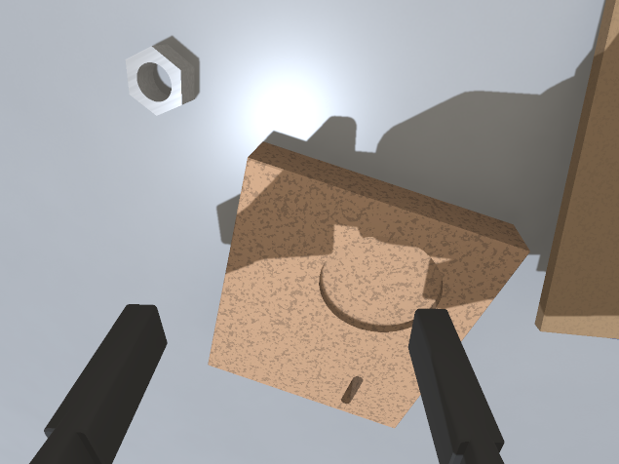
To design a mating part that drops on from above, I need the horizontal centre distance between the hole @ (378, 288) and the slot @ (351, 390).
Around 6cm.
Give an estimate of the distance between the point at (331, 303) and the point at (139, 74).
Around 11cm.
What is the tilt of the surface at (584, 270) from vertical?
Around 77°.
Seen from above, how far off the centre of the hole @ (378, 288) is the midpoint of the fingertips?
Around 3cm.
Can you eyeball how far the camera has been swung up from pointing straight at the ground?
Around 32°.
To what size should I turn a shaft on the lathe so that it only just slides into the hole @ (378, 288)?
Around 5cm.
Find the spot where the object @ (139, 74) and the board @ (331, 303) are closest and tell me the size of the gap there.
Around 3cm.
